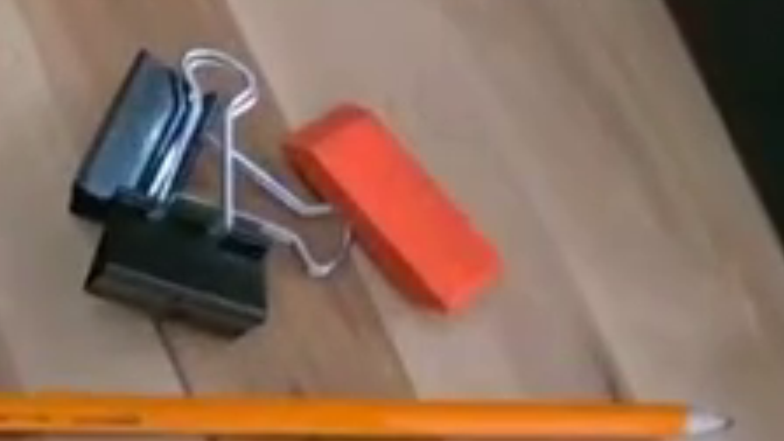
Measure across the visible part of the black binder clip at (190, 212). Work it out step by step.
Physical size ~ 5.3 cm
Endpoints: (119, 96), (258, 323)
Size in the image = sqrt((258 - 119)**2 + (323 - 96)**2) = 266 px
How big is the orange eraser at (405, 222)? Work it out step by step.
Physical size ~ 4.9 cm
Endpoints: (318, 121), (471, 298)
Size in the image = sqrt((471 - 318)**2 + (298 - 121)**2) = 234 px
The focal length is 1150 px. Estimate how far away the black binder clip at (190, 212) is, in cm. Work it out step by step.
Depth = focal length * physical size / size in the image = 1150 * 5.3 / 266 = 22.9 cm
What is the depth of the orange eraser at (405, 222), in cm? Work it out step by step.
Depth = focal length * physical size / size in the image = 1150 * 4.9 / 234 = 24.1 cm
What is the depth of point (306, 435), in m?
0.225
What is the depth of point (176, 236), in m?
0.219
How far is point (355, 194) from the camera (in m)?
0.234
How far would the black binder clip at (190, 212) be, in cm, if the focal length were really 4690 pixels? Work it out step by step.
Depth = focal length * physical size / size in the image = 4690 * 5.3 / 266 = 93.4 cm
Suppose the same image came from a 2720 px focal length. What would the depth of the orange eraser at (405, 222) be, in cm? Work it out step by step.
Depth = focal length * physical size / size in the image = 2720 * 4.9 / 234 = 57.0 cm
